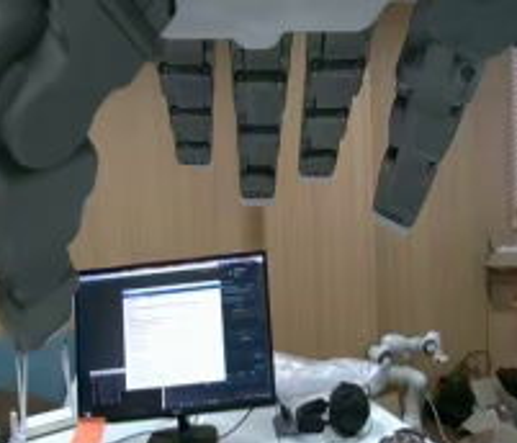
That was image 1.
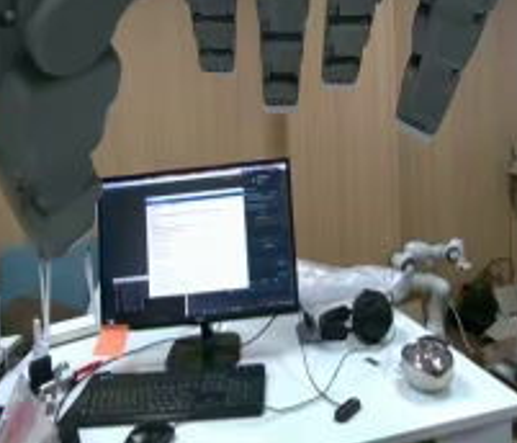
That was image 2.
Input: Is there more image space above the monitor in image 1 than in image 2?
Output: yes
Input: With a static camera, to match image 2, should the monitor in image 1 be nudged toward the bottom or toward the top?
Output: toward the top
